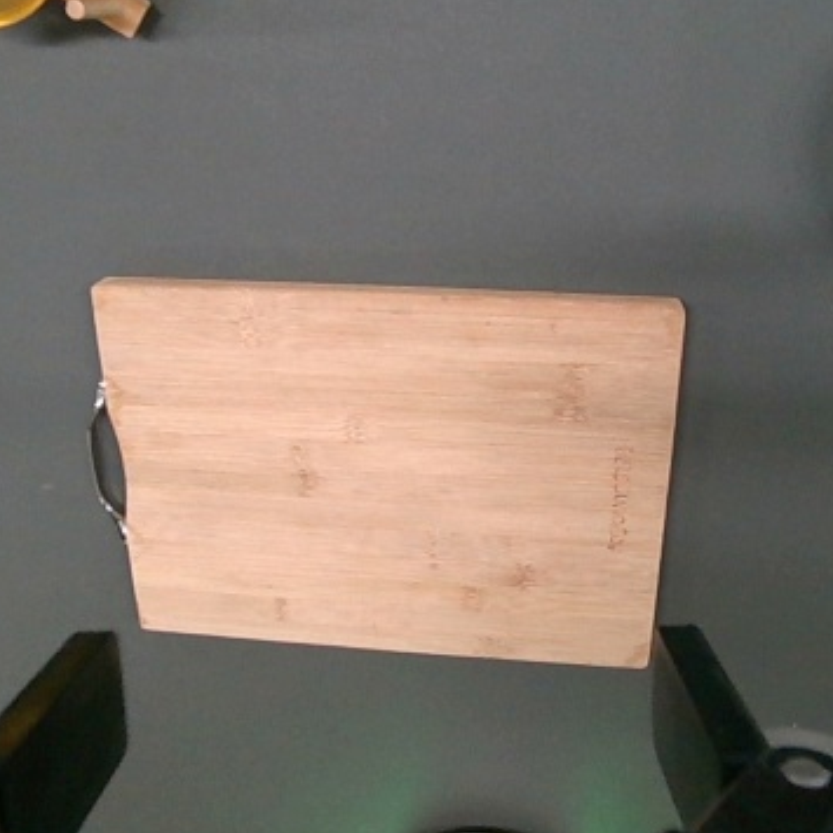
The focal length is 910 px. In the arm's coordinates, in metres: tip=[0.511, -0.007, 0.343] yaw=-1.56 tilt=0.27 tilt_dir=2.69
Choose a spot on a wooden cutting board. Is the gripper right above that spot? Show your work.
Wooden cutting board: pixel (428, 472)
Going straight down, the gripper lands at: (506, 249)
Gap right in the image ≈ -0.045 m
Gap up in the image ≈ -0.132 m
Image right, in the arm's axes = (cos(yaw), sin(yaw)) = (cos(-1.56), sin(-1.56)) = (0.011, -1.000)
Image up, in the arm's axes = (-sin(yaw), cos(yaw)) = (1.000, 0.011)
Move = gap right × image right + gap up × image up = -0.045 × (0.011, -1.000) + (-0.132) × (1.000, 0.011) = (-0.132, 0.044) m
Goal = tip + move = (0.511, -0.007) + (-0.132, 0.044) = (0.379, 0.037) m
Distance to move = √((-0.132)² + 0.044²) = 0.139 m
Lined up (within 0.02 m)? 0.139 ≥ 0.02, so no
